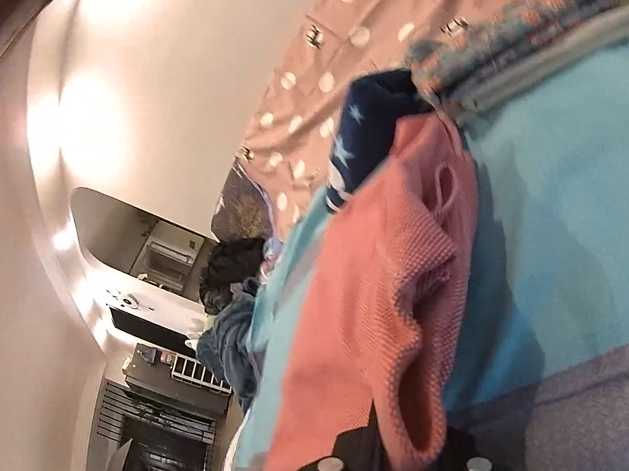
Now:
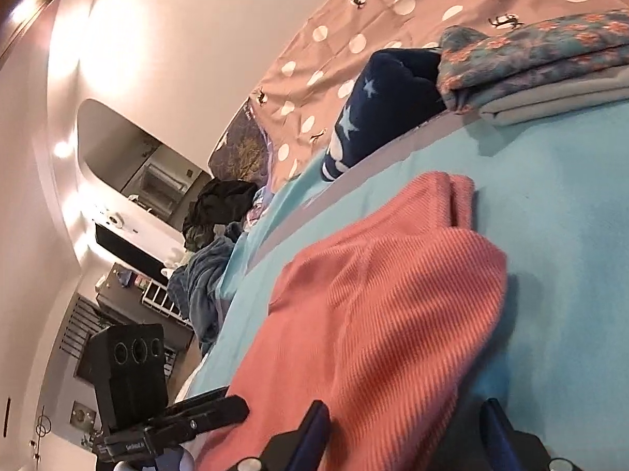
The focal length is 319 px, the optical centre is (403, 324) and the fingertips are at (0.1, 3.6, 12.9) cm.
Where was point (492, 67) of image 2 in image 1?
[462, 64]
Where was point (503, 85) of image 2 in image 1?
[475, 76]
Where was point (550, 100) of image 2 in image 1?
[517, 79]
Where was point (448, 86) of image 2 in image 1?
[430, 89]
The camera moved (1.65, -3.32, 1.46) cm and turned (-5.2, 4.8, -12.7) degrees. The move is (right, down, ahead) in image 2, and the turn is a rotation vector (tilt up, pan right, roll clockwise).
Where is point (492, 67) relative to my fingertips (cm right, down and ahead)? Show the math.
In image 1: (462, 64)
Lens distortion: too large to triangulate
Depth ≈ 15.7 cm
Right of the camera ≈ 6.1 cm
Down from the camera ≈ -17.4 cm
From the fingertips = (right, down, depth) − fingertips = (6.1, -17.4, 15.7) − (0.1, 3.6, 12.9) = (6.0, -21.0, 2.8) cm
Would the fingertips close on that exact spot? no
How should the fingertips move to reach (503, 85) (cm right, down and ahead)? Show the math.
In image 1: (475, 76)
Lens distortion: too large to triangulate
Depth ≈ 16.2 cm
Right of the camera ≈ 6.8 cm
Down from the camera ≈ -16.1 cm
From the fingertips = (right, down, depth) − fingertips = (6.8, -16.1, 16.2) − (0.1, 3.6, 12.9) = (6.7, -19.7, 3.3) cm
Would the fingertips close on that exact spot? no
